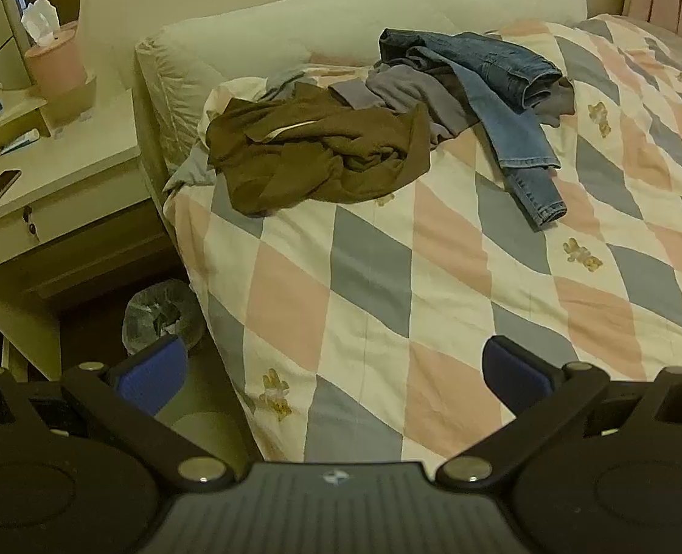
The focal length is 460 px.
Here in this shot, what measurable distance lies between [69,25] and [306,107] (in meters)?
0.689

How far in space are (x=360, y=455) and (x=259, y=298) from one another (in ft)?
0.930

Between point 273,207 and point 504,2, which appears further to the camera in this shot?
point 504,2

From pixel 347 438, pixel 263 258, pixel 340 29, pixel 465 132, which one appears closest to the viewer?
pixel 347 438

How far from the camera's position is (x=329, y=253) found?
69.9 cm

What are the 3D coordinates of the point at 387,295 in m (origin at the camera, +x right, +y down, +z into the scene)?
(0.068, 0.027, 0.659)

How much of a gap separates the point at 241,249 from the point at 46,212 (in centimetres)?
50.8

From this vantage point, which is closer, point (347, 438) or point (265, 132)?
point (347, 438)

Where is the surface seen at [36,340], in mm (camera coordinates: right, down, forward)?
(-886, 212, 1106)

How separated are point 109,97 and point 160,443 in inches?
48.73

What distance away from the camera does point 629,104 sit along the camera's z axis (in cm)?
83.4

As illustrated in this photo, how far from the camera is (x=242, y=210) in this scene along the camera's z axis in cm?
75.0

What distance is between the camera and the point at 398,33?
35.06 inches

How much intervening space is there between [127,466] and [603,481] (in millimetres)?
71

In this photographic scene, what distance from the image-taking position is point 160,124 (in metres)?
1.101

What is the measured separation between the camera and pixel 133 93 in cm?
106.3

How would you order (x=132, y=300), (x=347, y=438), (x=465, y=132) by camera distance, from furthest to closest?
1. (x=132, y=300)
2. (x=465, y=132)
3. (x=347, y=438)

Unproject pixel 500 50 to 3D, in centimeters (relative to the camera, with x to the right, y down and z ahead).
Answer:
(34.9, -48.2, 84.9)

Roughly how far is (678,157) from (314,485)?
3.735ft

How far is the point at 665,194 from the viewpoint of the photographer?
0.773 metres

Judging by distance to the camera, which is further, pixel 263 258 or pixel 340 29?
pixel 340 29

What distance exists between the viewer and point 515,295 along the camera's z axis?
25.88 inches

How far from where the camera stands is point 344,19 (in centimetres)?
102.9
